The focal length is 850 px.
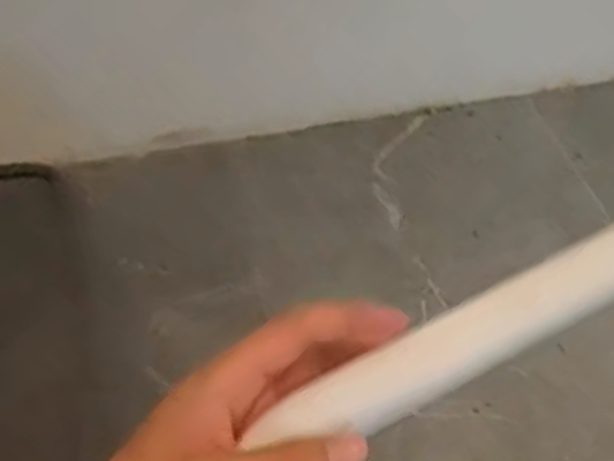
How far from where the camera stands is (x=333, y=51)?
1654 millimetres

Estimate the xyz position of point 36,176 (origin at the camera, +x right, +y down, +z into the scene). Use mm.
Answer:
(-300, -54, 1072)

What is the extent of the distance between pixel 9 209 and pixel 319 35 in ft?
2.480

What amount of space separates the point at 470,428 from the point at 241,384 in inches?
39.47

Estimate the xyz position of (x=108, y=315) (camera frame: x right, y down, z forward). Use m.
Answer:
(-0.209, 0.096, 0.975)

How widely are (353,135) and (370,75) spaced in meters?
0.120

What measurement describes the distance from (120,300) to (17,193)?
180mm

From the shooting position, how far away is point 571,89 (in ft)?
5.965

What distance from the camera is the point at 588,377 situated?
4.181 ft

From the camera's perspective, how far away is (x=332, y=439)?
0.330 meters

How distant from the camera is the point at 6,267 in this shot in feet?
3.310

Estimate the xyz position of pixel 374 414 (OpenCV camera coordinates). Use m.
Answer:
(0.029, 0.079, 0.362)

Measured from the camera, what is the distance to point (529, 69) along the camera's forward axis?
5.856ft

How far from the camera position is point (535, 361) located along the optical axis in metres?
1.288

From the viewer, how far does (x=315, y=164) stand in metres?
1.587

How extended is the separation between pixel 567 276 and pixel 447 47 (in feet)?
4.612

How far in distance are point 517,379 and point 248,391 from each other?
3.335ft

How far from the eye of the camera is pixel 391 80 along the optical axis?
1.733m
